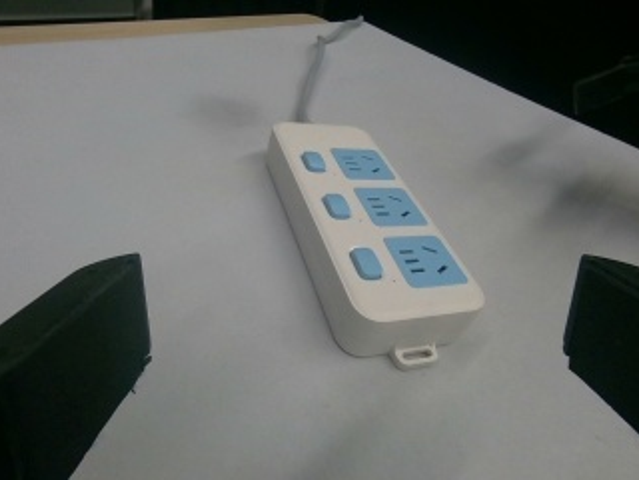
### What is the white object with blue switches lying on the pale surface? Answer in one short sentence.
It is a power strip.

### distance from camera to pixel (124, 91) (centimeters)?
32.7

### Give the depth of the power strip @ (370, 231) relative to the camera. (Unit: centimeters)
21.9

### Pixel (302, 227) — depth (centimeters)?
23.2

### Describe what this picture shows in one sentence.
A white power strip with three blue sockets and three blue switches lies on a pale tabletop, with dark gripper fingers at both sides of the view.

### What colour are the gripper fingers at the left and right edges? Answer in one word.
Black

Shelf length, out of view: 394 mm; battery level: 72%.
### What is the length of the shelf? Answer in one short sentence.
The shelf is 394 mm long.

